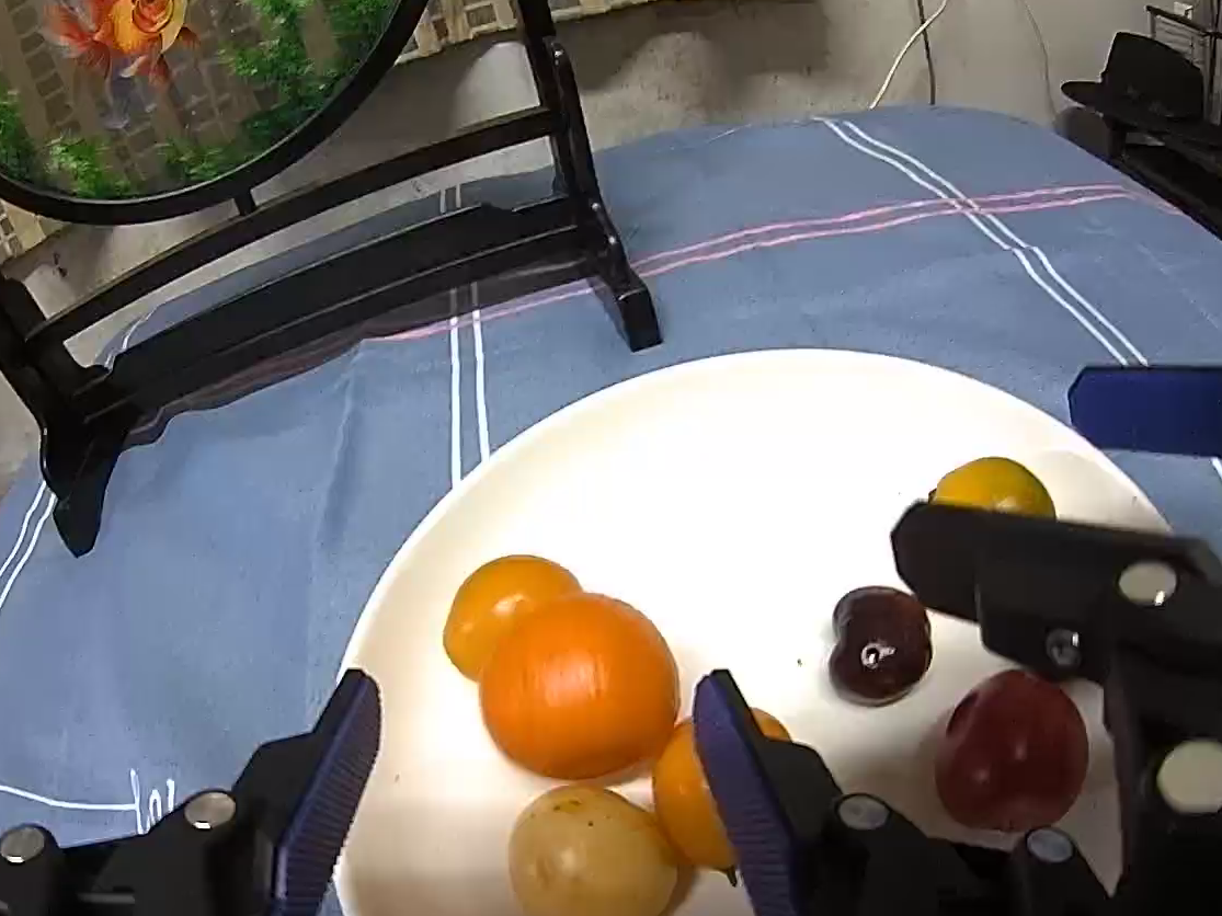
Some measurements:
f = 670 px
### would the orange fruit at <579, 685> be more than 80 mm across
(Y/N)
N

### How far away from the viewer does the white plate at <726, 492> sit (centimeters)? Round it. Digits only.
22

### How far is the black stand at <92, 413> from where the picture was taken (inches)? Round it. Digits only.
14

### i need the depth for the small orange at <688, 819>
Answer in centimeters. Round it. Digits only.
13

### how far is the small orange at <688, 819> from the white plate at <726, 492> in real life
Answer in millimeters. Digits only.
120

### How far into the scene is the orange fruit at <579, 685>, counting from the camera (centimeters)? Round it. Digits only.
14

